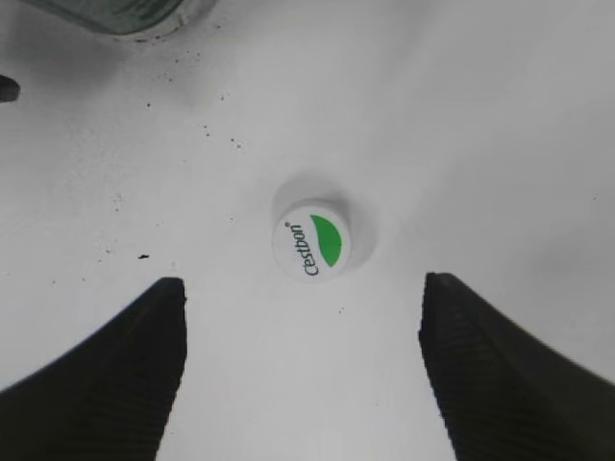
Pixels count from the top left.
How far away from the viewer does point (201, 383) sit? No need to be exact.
approximately 20 centimetres

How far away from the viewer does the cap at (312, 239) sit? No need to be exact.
approximately 18 centimetres

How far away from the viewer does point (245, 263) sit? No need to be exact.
approximately 19 centimetres

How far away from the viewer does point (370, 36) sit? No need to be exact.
approximately 17 centimetres

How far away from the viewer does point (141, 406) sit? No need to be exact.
approximately 9 centimetres

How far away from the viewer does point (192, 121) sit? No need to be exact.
approximately 18 centimetres

